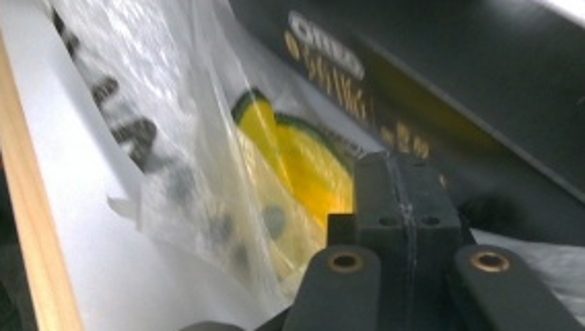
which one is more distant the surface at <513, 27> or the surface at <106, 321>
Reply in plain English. Looks like the surface at <106, 321>.
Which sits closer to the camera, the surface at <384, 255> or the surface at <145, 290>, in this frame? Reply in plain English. The surface at <384, 255> is nearer the lens.
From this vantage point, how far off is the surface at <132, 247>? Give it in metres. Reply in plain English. The camera is 0.176 metres from the surface at <132, 247>.
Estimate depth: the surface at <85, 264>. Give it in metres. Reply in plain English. Maybe 0.177 metres.
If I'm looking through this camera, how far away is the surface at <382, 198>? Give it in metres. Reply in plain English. Somewhere near 0.086 metres.
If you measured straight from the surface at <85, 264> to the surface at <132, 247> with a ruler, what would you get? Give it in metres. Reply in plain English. My estimate is 0.018 metres.
